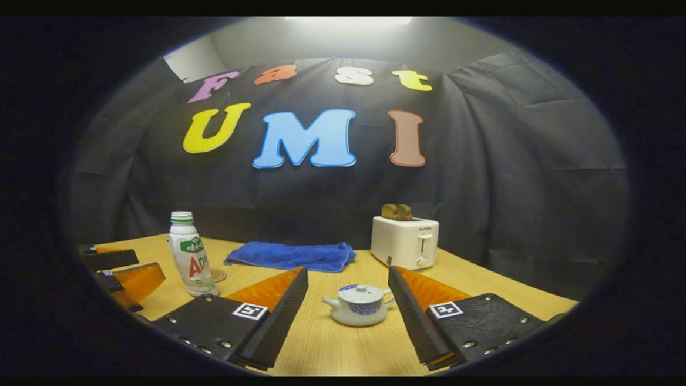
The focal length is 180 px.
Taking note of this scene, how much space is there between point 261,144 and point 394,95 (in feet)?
1.94

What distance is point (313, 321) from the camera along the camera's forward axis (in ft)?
0.62

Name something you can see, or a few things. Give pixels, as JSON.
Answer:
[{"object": "pale wooden table", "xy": [488, 279]}]

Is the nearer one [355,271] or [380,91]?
[355,271]

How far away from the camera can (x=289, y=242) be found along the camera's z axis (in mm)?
576

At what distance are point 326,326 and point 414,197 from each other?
0.55 metres

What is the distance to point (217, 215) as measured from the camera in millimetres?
560

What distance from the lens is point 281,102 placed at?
59.0 centimetres

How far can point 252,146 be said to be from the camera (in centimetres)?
57.0

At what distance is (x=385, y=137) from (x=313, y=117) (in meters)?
0.27

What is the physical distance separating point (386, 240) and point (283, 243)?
347 millimetres

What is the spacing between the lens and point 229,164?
563mm

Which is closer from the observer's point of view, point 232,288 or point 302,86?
point 232,288

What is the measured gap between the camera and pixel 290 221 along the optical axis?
576 millimetres

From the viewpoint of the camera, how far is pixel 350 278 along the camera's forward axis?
363 millimetres

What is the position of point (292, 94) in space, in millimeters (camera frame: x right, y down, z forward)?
(-198, -473, 597)

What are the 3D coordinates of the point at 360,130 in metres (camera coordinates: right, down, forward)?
(0.065, -0.256, 0.602)

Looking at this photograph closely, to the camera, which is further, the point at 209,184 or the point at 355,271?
the point at 209,184
